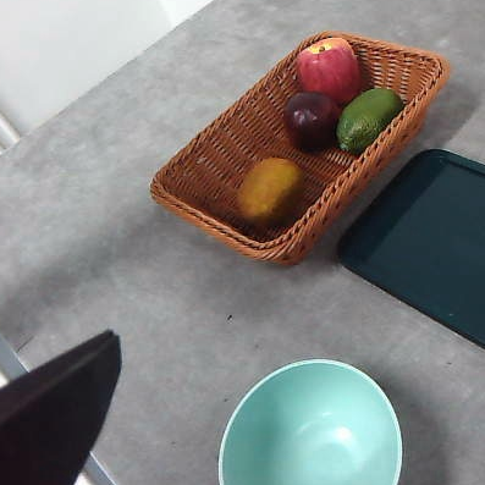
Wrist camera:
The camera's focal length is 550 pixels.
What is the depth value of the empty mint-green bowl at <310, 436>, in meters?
0.406 m.
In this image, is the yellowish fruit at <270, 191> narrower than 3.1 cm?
no
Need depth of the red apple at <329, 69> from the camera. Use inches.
About 22.9 in.
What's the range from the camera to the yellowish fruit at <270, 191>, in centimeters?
51.0 cm or so.
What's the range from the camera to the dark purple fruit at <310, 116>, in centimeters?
Estimated at 55.2 cm.
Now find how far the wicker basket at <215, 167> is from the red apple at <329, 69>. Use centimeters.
roughly 16.0 cm
